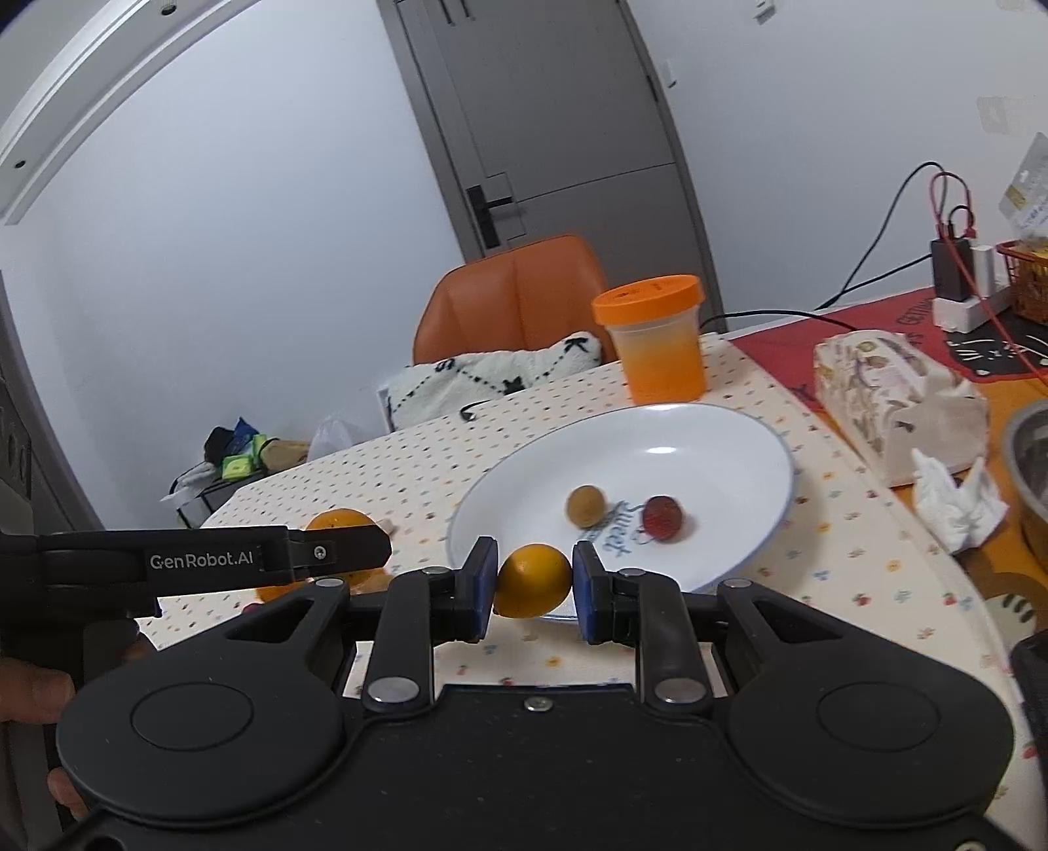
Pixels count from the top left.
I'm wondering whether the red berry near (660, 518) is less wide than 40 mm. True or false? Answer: true
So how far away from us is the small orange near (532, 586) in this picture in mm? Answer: 119 mm
